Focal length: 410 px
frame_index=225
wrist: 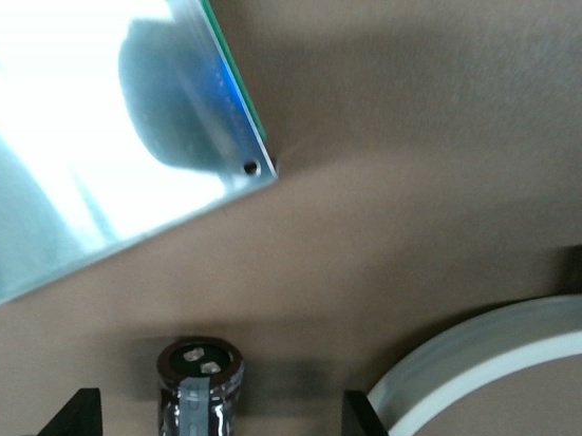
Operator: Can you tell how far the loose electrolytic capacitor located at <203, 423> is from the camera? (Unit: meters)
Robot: 0.135 m.
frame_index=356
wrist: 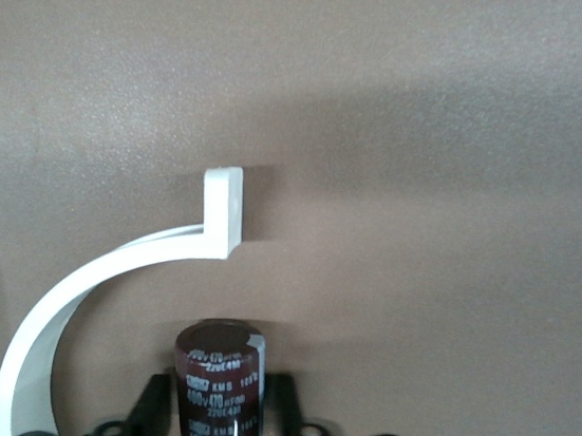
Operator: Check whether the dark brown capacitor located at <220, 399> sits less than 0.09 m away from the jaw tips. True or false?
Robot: True.
